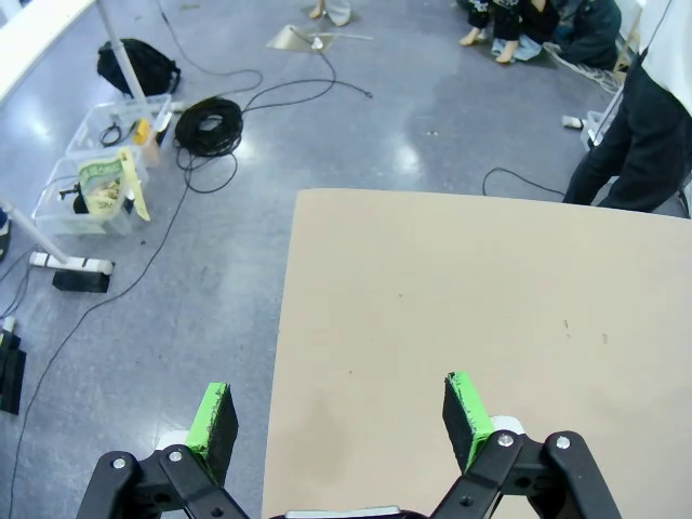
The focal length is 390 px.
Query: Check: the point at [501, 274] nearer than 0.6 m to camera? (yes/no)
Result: Yes
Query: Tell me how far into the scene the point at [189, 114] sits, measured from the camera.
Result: The camera is 1.79 m from the point at [189, 114].
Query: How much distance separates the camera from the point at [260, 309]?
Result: 1.38 m from the camera.
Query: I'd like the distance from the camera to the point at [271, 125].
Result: Its depth is about 1.77 m.
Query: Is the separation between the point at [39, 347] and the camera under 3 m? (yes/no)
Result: Yes
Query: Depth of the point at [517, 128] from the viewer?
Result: 1.72 m or so.
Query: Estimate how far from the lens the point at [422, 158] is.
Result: It's about 1.63 m away.
